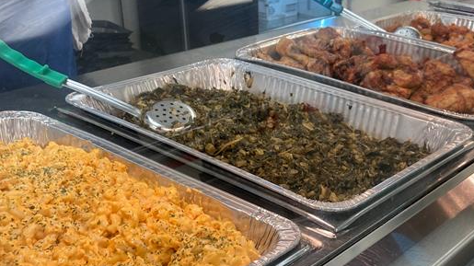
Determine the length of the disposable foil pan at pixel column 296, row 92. 1.9 feet.
